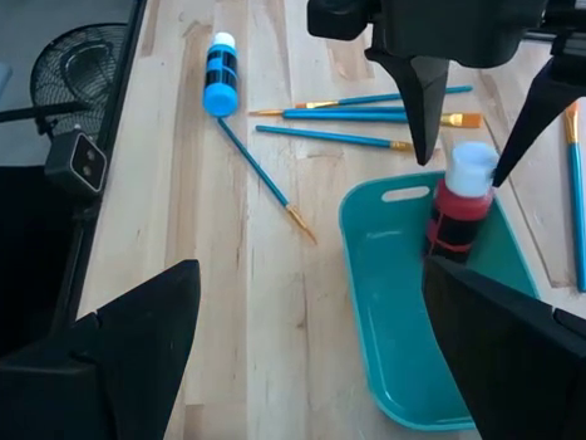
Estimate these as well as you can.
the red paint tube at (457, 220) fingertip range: 0.17m.
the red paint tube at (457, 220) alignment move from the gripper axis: 0.09m right / 0.04m down.
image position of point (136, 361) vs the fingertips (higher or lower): Lower.
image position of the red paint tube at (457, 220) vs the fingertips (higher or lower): Higher.
